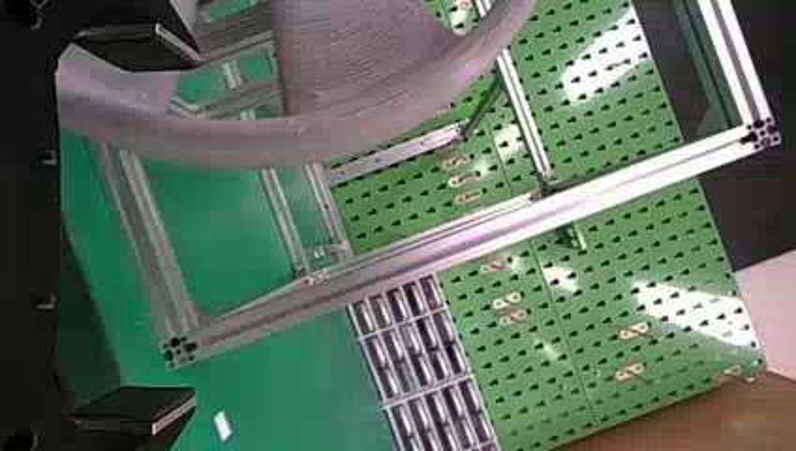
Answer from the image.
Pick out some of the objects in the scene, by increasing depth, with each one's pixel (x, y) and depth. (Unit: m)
small white piece: [222, 423]; 0.304 m
metal roller rack: [413, 299]; 0.949 m
small white piece: [455, 162]; 1.103 m
small white piece: [459, 181]; 1.103 m
small white piece: [472, 196]; 1.103 m
green metal pegboard: [378, 209]; 1.104 m
small white piece: [494, 265]; 1.104 m
small white piece: [509, 299]; 1.104 m
small white piece: [519, 316]; 1.104 m
green metal pegboard: [564, 344]; 1.105 m
small white piece: [627, 373]; 1.105 m
green metal pegboard: [590, 77]; 1.105 m
small white piece: [639, 329]; 1.106 m
small white piece: [734, 373]; 1.109 m

